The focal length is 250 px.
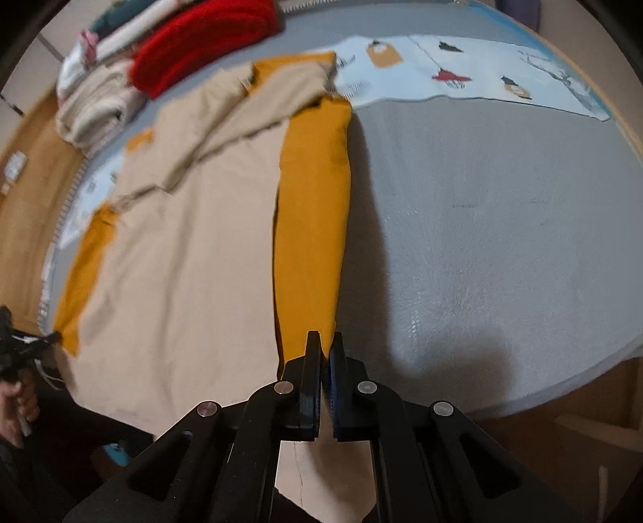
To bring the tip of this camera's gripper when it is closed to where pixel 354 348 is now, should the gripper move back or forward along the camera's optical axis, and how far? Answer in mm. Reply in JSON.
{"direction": "forward", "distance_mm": 84}

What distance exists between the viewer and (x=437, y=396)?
178 mm

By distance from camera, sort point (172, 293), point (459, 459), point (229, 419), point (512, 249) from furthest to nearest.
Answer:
point (172, 293) → point (512, 249) → point (229, 419) → point (459, 459)

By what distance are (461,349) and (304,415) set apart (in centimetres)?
17.2

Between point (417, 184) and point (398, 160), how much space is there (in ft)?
0.13

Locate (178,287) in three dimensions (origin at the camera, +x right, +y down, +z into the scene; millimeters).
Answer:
(-178, 19, 270)

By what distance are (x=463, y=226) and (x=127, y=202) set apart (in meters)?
0.60

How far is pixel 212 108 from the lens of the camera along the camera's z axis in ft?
1.13

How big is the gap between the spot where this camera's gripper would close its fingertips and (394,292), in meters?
0.11

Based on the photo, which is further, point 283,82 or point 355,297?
point 283,82

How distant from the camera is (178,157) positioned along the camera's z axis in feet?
1.17

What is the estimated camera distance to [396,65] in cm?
31.6

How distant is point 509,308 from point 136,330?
457mm

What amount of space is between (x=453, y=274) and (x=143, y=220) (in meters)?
0.47

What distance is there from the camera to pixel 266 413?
67 millimetres

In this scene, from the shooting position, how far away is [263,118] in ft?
1.08

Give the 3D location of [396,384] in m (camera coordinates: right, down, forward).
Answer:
(0.064, 0.098, 0.192)

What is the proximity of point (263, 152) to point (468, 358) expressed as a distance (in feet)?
1.13

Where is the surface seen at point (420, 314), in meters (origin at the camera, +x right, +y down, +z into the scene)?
(0.088, 0.038, 0.204)

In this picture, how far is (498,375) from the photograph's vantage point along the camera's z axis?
166 mm

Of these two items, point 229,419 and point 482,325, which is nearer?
point 229,419

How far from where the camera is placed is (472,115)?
24.7 centimetres

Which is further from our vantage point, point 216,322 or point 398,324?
point 216,322

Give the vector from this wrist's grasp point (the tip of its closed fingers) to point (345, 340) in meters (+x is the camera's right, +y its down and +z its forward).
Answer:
(0.020, 0.025, 0.088)

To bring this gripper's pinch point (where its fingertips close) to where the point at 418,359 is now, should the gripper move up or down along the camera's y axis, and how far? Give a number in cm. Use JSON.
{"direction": "down", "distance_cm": 3.9}

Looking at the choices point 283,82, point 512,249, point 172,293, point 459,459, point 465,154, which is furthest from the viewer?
point 283,82

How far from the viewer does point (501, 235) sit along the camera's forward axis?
200 mm
